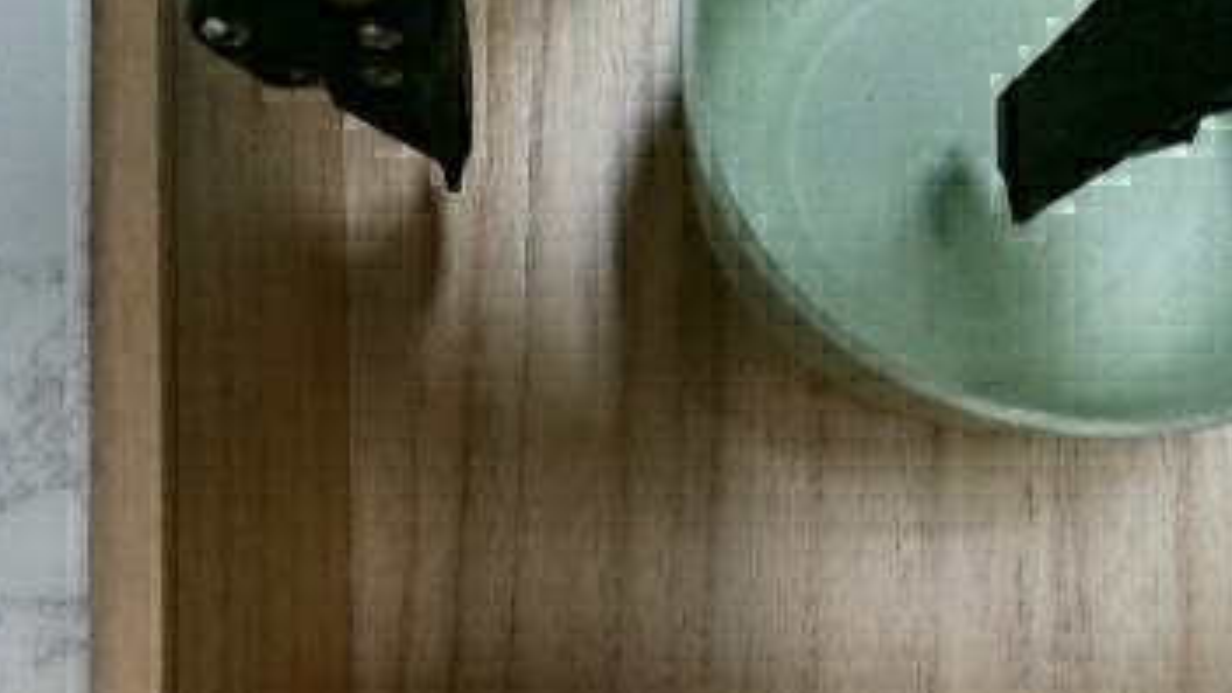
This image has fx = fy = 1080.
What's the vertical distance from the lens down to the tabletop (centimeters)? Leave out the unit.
20.3

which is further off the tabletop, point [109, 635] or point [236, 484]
point [109, 635]

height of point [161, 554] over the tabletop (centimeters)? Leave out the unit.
8.2

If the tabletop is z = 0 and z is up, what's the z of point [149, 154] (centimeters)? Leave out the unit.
8.3

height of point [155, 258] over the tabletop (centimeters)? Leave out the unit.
8.2

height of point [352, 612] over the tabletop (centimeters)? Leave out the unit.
0.0

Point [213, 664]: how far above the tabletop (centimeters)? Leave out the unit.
6.7

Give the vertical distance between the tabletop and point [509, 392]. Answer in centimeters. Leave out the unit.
0.0

